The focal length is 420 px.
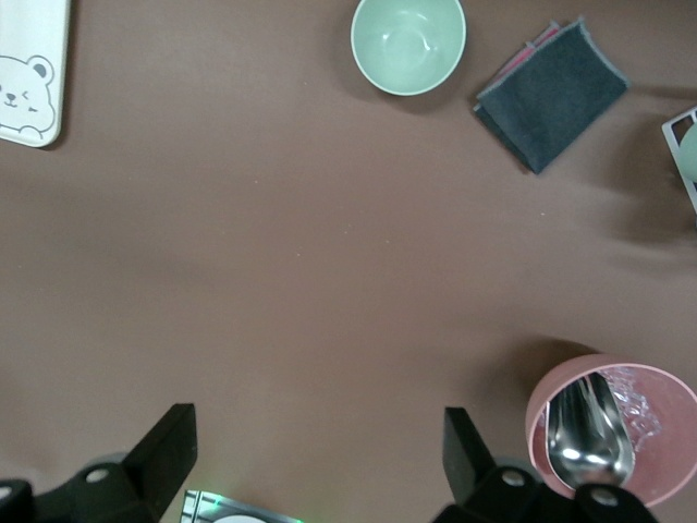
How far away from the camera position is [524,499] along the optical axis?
0.096 m

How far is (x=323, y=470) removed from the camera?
0.620 m

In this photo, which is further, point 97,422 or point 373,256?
point 97,422

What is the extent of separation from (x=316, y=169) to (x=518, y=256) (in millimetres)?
276

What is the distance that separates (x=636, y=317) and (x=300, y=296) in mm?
436

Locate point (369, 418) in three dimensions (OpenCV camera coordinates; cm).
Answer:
(2.6, 22.0, 59.5)

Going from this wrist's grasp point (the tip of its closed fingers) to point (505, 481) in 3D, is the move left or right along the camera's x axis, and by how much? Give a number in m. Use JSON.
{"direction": "right", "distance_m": 0.049}

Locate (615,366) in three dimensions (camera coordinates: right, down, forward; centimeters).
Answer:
(29.3, 11.5, 46.3)

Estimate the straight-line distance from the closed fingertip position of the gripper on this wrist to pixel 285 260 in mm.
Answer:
400

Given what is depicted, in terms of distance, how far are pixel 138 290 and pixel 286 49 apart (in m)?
0.370

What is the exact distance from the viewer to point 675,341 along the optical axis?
53.8 centimetres

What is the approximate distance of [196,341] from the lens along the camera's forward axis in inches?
23.13

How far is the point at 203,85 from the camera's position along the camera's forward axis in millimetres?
510

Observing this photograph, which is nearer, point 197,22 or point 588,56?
point 588,56

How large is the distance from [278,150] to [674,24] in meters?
0.467

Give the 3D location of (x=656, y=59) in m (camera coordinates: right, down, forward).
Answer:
(0.343, -0.229, 0.470)

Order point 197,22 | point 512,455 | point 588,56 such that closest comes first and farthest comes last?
point 588,56, point 197,22, point 512,455

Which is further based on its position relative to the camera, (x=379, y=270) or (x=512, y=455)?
(x=512, y=455)

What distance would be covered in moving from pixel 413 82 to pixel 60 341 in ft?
1.961

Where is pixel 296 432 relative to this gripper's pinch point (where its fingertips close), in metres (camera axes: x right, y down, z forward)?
(-0.068, 0.185, 0.445)

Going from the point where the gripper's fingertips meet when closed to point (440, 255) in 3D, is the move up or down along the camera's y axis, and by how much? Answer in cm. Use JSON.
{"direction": "up", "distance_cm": 7.0}

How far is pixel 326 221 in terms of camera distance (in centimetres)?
53.7

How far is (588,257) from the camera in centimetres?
52.4

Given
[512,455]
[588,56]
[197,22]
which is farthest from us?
[512,455]

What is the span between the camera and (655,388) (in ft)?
1.656

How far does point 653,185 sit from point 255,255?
498 millimetres

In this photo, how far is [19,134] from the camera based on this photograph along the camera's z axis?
21.15 inches
